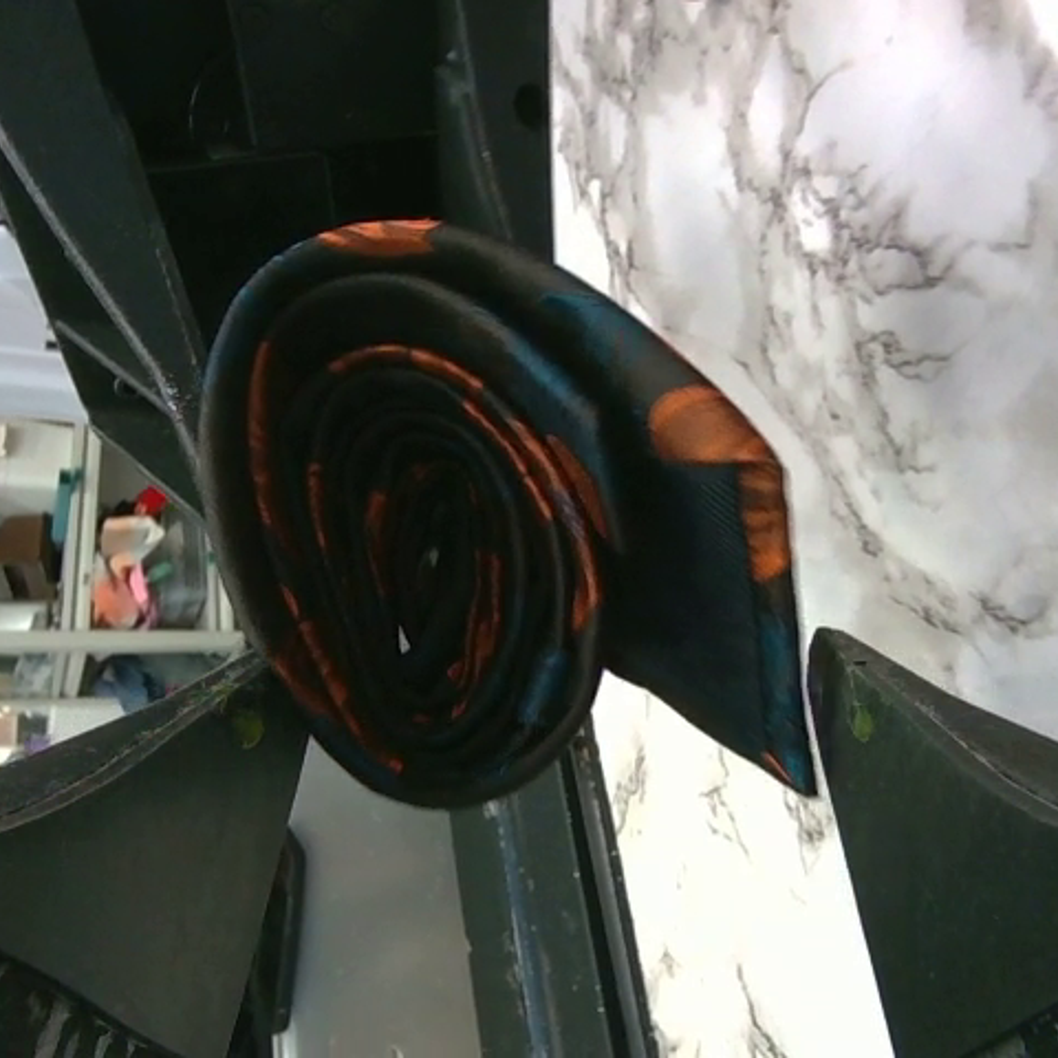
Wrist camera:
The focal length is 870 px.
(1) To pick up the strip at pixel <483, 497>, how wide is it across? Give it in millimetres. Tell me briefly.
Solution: Measured across, the strip at pixel <483, 497> comes to 84 mm.
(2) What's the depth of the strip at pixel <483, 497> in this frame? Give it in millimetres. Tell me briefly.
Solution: Relative to the camera, the strip at pixel <483, 497> sits at a depth of 146 mm.
